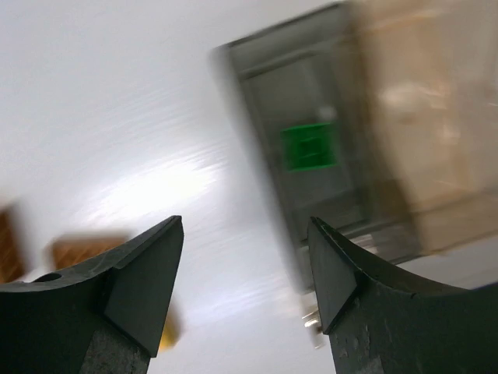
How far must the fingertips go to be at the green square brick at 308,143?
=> Approx. 4.5 inches
